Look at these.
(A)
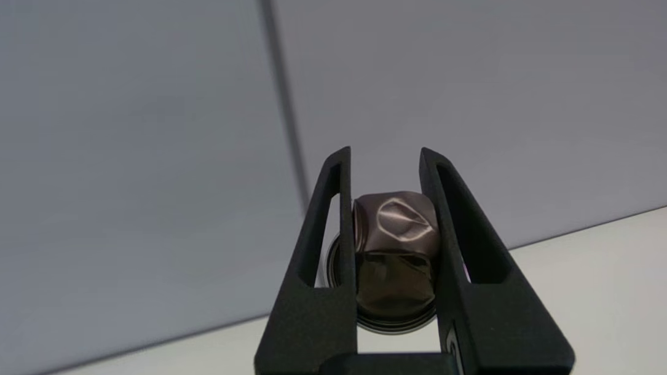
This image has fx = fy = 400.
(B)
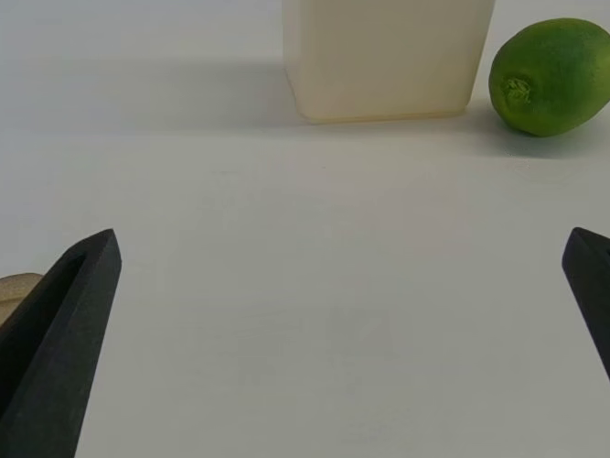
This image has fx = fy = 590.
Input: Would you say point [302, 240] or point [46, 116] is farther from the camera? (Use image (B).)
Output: point [46, 116]
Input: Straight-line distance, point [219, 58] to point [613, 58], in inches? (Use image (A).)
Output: The distance is about 10.0 inches.
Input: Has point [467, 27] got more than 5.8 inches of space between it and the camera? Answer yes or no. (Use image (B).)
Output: Yes.
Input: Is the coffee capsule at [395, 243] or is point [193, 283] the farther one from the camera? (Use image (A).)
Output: I think point [193, 283].
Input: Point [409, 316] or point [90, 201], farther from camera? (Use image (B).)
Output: Point [90, 201], by depth.
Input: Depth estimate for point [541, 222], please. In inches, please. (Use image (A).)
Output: Somewhere near 13.3 inches.
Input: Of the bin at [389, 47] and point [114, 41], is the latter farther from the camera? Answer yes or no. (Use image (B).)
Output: Yes.
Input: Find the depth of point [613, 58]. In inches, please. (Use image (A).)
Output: 10.0 inches, roughly.
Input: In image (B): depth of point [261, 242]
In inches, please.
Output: It's roughly 10.9 inches from the lens.
